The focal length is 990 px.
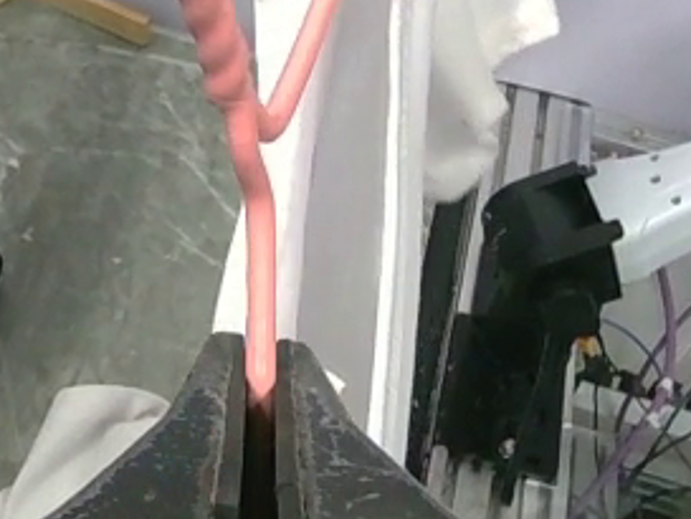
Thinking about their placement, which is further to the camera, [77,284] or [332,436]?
[77,284]

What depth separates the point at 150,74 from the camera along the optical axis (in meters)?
0.827

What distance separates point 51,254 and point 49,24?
26.4 centimetres

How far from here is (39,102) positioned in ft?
2.562

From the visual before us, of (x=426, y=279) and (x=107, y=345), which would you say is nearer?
(x=107, y=345)

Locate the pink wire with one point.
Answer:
(229, 74)

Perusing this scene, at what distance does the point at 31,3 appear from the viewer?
857mm

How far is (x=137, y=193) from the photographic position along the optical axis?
0.739 metres

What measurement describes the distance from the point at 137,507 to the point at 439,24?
297 mm

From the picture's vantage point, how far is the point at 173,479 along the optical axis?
8.8 cm

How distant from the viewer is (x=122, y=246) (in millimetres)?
703

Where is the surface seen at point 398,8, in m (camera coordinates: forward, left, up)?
(0.253, -0.013, 0.064)

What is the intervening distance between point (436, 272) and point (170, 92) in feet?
0.885

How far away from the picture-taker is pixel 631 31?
32.99 inches

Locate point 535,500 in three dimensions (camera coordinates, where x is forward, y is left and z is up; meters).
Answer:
(0.631, -0.117, -0.150)

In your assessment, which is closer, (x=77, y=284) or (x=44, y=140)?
(x=77, y=284)

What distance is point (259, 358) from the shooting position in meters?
0.126

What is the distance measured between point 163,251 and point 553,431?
11.57 inches
